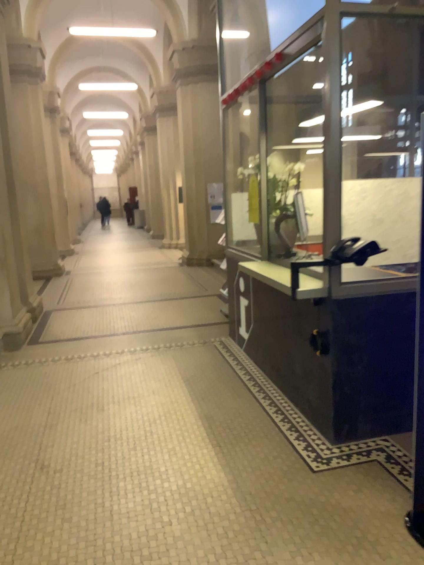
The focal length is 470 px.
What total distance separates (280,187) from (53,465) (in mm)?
2965

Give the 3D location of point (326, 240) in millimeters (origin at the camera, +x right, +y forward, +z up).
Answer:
(665, 2725, 205)

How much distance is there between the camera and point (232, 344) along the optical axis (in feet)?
16.1

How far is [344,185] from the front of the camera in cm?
273

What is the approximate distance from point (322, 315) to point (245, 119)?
6.51 feet

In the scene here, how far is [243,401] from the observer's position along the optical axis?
11.6 feet

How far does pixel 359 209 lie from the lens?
9.04 feet

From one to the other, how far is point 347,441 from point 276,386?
906 mm

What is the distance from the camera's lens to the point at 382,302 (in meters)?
2.83

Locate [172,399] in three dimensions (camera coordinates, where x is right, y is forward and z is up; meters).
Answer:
(-0.30, 3.64, -0.95)

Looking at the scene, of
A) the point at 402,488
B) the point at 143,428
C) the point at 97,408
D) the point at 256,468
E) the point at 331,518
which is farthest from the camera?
the point at 97,408

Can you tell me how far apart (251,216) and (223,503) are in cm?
245

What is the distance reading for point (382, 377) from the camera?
115 inches

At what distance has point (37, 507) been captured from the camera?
241 centimetres

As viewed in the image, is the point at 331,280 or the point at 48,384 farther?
the point at 48,384

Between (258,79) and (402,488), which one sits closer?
(402,488)

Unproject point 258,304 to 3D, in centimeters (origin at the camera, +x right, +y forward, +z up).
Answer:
(42, 417, -25)

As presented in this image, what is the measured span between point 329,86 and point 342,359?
5.13ft

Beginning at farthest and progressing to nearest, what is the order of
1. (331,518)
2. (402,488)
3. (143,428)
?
(143,428) > (402,488) > (331,518)

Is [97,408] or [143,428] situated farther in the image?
[97,408]

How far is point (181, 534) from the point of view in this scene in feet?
7.13

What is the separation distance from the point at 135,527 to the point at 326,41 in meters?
2.65

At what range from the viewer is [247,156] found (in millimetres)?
4070
